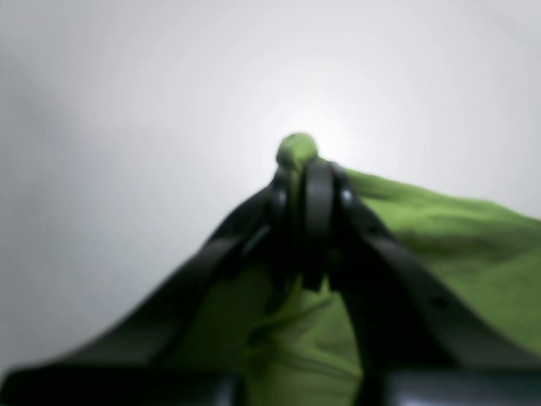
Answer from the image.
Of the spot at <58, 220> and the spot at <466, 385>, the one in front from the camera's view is the spot at <466, 385>.
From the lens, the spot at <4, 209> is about 9 inches away.
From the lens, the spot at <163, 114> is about 9 inches away.
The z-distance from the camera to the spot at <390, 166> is 8 inches.
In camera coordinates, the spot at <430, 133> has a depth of 8 inches.
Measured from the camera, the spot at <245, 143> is 9 inches away.
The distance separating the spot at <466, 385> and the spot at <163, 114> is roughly 9 inches.
